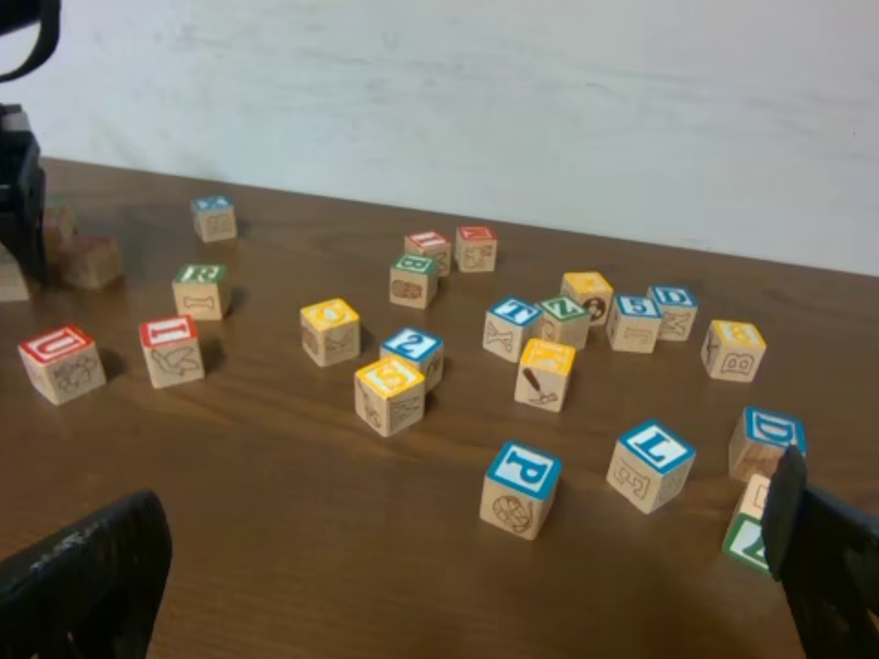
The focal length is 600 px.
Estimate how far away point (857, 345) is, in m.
0.473
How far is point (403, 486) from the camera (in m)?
0.314
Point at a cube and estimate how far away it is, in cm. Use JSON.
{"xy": [519, 487], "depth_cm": 27.9}
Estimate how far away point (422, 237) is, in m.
0.499
